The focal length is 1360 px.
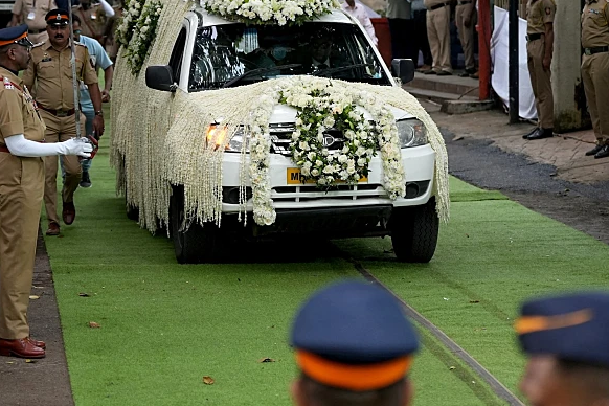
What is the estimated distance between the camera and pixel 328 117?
362 inches

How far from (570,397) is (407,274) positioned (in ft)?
24.9

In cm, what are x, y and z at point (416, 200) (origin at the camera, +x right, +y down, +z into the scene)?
(79, -2, 949)

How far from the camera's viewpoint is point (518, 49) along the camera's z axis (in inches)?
724

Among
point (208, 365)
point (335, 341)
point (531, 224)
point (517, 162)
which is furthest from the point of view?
point (517, 162)

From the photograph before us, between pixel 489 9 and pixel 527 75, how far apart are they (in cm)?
217

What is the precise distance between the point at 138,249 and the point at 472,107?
34.0 ft

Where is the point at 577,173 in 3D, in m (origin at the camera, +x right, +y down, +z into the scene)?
(2.95, -0.32, 14.67)

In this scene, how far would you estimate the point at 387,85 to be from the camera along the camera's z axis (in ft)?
33.7

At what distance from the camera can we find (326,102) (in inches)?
365

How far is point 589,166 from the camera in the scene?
1484 centimetres

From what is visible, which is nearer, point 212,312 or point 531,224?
point 212,312

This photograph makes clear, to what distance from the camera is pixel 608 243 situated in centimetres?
1081

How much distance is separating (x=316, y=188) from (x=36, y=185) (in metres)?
2.31

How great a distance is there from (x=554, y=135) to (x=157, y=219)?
302 inches

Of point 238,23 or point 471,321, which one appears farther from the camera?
point 238,23

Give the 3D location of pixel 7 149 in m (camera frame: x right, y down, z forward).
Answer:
(-1.64, -0.30, 7.54)

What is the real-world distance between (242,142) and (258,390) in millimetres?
2740

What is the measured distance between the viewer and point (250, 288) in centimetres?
928

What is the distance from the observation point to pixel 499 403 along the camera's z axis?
21.4ft

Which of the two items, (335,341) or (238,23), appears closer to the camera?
(335,341)

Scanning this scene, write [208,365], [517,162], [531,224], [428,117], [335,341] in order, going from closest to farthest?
[335,341], [208,365], [428,117], [531,224], [517,162]

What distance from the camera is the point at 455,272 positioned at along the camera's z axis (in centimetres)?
975
